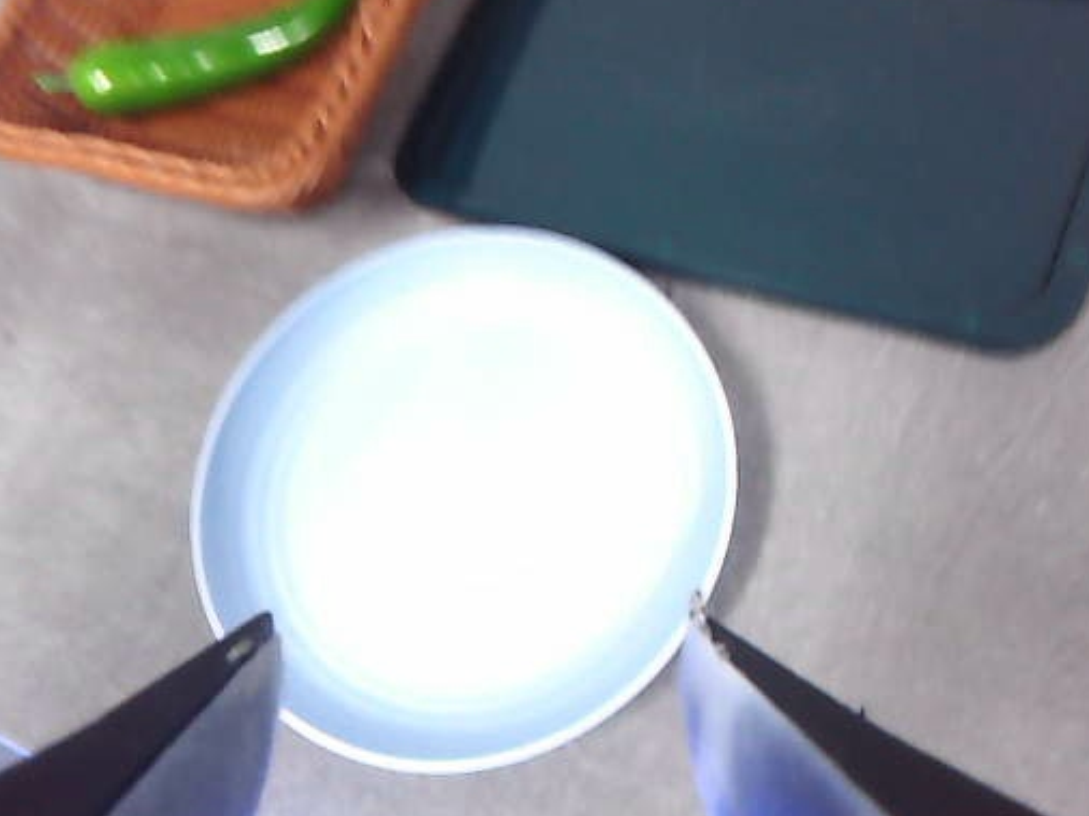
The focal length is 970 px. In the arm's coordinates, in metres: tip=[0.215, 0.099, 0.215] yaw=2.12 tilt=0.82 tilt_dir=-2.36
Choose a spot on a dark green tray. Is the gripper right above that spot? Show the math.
Dark green tray: pixel (788, 130)
Going straight down, the gripper lands at: (627, 782)
Error right in the picture ≈ 0.076 m
Error up in the picture ≈ 0.237 m
Picture right, in the arm's axes = (cos(yaw), sin(yaw)) = (cos(2.12), sin(2.12)) = (-0.522, 0.853)
Picture up, in the arm's axes = (-sin(yaw), cos(yaw)) = (-0.853, -0.522)
Move = error right * picture right + error up * picture up = 0.076 * (-0.522, 0.853) + 0.237 * (-0.853, -0.522) = (-0.242, -0.059) m
Goal = tip + move = (0.215, 0.099) + (-0.242, -0.059) = (-0.027, 0.040) m
Length of the move = sqrt((-0.242)^2 + (-0.059)^2) = 0.249 m
Lined up (within 0.02 m)? 0.249 >= 0.02, so no
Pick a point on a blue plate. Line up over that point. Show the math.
Blue plate: pixel (465, 494)
Going straight down, the gripper lands at: (627, 782)
Error right in the picture ≈ -0.054 m
Error up in the picture ≈ 0.103 m
Picture right, in the arm's axes = (cos(yaw), sin(yaw)) = (cos(2.12), sin(2.12)) = (-0.522, 0.853)
Picture up, in the arm's axes = (-sin(yaw), cos(yaw)) = (-0.853, -0.522)
Move = error right * picture right + error up * picture up = -0.054 * (-0.522, 0.853) + 0.103 * (-0.853, -0.522) = (-0.060, -0.100) m
Goal = tip + move = (0.215, 0.099) + (-0.060, -0.100) = (0.155, -0.001) m
Length of the move = sqrt((-0.060)^2 + (-0.100)^2) = 0.117 m
Lined up to begin with (within 0.02 m)? 0.117 >= 0.02, so no
